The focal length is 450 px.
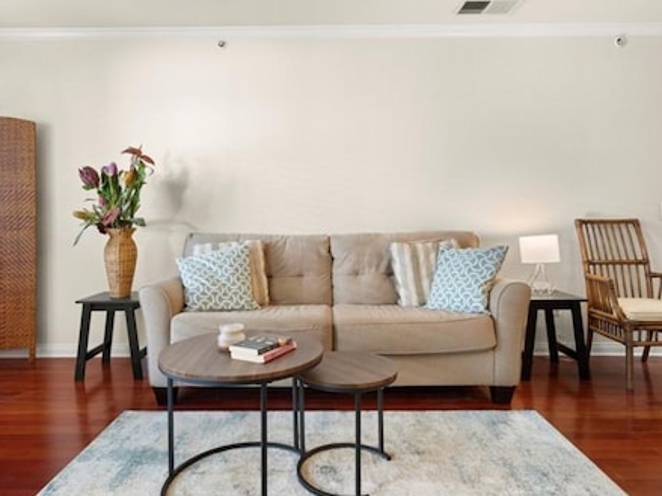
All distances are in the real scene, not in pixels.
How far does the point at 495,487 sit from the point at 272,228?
7.59 feet

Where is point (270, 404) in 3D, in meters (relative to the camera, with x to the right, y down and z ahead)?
(-0.34, 0.87, 2.51)

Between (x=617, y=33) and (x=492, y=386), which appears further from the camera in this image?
(x=617, y=33)

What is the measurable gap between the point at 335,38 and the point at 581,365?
9.51 feet

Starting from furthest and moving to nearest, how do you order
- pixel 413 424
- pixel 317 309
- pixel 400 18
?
pixel 400 18, pixel 317 309, pixel 413 424

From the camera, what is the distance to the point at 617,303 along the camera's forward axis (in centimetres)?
280

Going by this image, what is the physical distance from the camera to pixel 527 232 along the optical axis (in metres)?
3.51

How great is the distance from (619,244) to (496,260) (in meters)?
1.45

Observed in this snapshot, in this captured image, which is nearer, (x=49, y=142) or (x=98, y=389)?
(x=98, y=389)

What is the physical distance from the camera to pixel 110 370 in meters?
3.12

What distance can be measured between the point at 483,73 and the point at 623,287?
6.39 feet

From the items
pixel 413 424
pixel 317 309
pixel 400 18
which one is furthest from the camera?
pixel 400 18

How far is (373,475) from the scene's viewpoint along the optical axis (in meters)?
1.78

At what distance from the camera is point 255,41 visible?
11.2 ft

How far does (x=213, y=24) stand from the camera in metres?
3.30

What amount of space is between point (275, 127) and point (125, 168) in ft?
3.95

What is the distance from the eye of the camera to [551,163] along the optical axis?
3.49m

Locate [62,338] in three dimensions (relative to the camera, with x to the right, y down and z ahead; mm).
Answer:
(-2090, 698, 3443)

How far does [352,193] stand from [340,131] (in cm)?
49

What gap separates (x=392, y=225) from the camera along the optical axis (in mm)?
3494

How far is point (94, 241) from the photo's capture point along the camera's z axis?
11.3 ft

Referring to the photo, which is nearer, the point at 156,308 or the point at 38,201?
the point at 156,308

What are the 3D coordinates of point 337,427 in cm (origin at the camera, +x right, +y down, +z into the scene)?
(3, 87, 219)
